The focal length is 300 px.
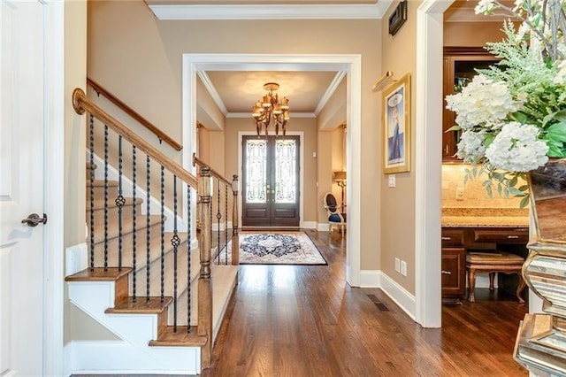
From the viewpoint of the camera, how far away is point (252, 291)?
3.18 m

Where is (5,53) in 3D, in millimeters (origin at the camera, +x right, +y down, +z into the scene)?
(-1337, -650, 1442)

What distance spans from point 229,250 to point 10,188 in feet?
12.5

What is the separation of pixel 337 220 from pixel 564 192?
6.22 meters

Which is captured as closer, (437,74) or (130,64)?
(437,74)

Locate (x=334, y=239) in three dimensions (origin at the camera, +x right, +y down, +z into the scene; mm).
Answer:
(1107, 1088, 6398)

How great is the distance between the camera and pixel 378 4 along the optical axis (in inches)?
127

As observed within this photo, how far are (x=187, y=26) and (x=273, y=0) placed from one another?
1.01 meters

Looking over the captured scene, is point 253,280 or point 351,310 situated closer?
point 351,310

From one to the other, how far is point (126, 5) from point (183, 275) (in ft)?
10.0

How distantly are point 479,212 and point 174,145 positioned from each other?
348 centimetres

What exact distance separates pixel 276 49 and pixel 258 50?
0.20 m

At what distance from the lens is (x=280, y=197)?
807 centimetres

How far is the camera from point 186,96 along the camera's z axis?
3.38 m

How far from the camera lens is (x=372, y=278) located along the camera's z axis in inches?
132

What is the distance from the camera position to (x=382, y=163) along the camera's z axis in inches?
130

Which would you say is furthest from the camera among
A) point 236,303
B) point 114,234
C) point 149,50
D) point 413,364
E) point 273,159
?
point 273,159

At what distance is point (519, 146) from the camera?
0.77 m

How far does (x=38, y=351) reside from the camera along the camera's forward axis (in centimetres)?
160

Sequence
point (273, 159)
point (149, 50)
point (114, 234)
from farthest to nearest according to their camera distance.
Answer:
point (273, 159), point (149, 50), point (114, 234)

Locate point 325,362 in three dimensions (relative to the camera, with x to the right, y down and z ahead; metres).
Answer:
(0.27, 1.10, 1.90)

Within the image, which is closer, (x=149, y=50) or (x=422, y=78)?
(x=422, y=78)

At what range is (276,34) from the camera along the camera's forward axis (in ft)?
11.0
